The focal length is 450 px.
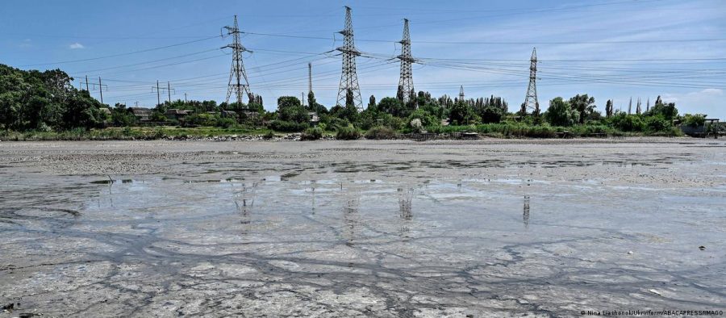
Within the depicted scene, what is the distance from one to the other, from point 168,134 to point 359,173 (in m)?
44.9

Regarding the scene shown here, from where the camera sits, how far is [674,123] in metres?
79.7

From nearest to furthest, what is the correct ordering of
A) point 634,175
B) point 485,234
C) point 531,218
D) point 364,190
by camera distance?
point 485,234
point 531,218
point 364,190
point 634,175

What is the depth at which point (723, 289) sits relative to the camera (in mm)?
4031

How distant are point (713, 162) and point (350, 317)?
22049mm

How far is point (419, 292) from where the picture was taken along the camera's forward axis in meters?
3.95

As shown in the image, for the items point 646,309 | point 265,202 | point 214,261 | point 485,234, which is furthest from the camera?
point 265,202

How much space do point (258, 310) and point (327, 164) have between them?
47.7 ft

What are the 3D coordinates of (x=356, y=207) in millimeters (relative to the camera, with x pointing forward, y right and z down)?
(8320, -111, 883)

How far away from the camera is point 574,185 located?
11.4 metres

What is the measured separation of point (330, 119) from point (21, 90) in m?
46.3

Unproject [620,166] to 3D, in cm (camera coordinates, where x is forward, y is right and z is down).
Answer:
(1702, 970, 29)

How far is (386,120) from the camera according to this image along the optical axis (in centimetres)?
6391

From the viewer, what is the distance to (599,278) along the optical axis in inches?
171

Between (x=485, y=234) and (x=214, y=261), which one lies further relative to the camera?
(x=485, y=234)

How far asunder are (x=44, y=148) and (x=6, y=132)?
24927mm

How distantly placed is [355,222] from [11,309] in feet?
14.2

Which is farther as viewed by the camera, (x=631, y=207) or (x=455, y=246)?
(x=631, y=207)

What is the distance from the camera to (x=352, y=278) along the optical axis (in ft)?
14.3

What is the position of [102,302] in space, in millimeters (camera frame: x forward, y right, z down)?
(3748, -2156, 1187)

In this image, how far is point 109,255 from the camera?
17.0 feet

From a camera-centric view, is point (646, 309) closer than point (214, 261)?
Yes

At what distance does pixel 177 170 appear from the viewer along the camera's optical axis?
51.3ft
